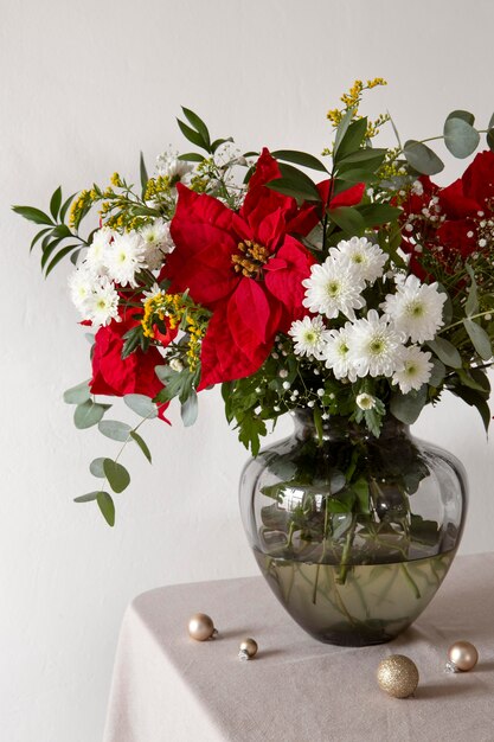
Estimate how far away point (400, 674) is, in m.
0.80
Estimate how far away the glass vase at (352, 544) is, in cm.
86.0
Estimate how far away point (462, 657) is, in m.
0.86
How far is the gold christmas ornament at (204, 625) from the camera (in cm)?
95.9
